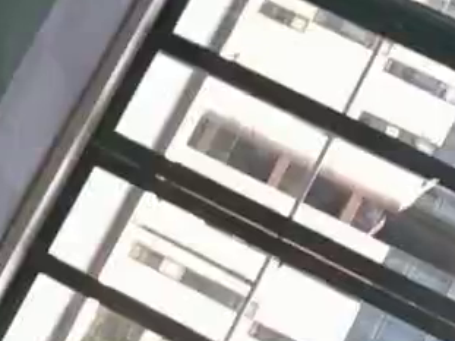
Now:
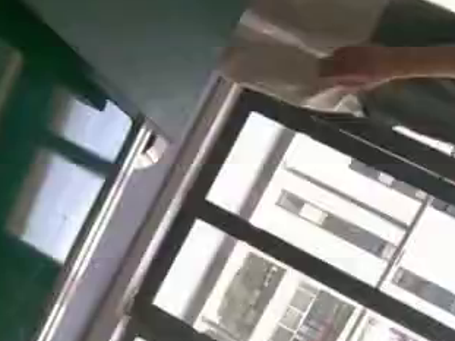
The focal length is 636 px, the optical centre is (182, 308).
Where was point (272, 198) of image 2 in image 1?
[124, 254]
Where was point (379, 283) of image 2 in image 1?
[226, 339]
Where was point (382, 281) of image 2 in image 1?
[230, 337]
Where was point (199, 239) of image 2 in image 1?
[45, 294]
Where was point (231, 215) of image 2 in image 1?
[77, 271]
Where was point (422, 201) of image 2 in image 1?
[265, 258]
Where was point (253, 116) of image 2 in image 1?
[97, 172]
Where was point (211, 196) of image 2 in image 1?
[54, 251]
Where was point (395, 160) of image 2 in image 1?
[234, 218]
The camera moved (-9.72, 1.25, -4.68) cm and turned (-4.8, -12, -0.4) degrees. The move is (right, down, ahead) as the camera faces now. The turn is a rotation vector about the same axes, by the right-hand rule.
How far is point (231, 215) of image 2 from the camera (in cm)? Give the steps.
Same point in image 1: (77, 271)
Lens distortion: small
With the camera's turn undone = (77, 271) rotated by (4.8, 12, 0.4) degrees = (211, 217)
Shift in x = 211 − 231 = -20 px
Pixels from centre = 211 − 182 = 29 px
Depth = (focal length × move right − pixels from centre × move ahead) ÷ shift = (636 × (-9.72) − 29 × (-4.68)) ÷ (-20) = (-6181.92 − (-135.72)) ÷ (-20) = -6046.2 ÷ (-20) = 302.3 cm
